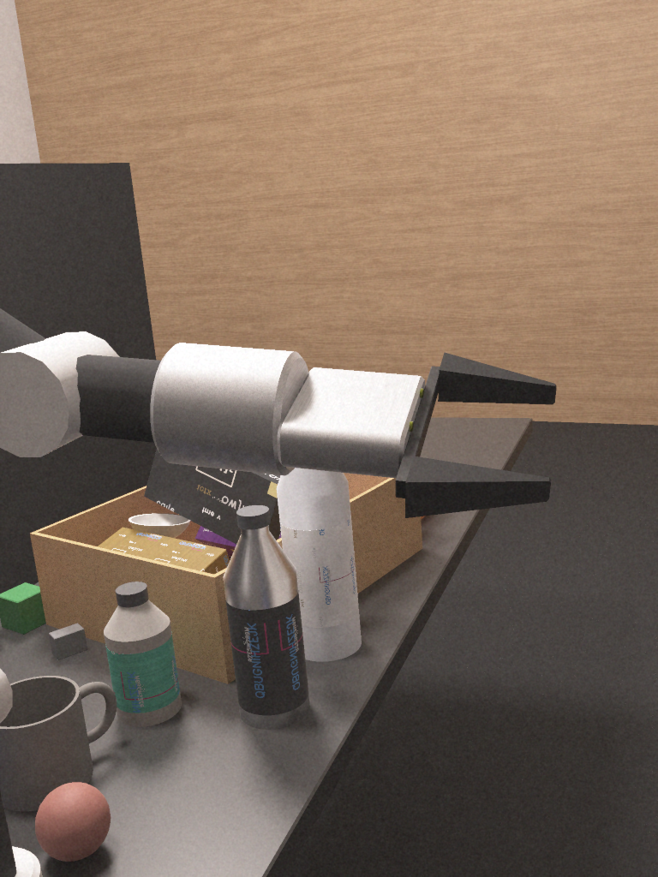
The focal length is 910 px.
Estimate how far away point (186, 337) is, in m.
5.201
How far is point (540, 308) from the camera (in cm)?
428.3
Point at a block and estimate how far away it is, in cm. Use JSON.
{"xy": [68, 641], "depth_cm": 103.1}
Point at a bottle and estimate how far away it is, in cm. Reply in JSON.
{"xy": [266, 626], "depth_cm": 83.2}
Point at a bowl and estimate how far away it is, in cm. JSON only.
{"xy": [160, 521], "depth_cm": 116.9}
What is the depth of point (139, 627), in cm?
86.4
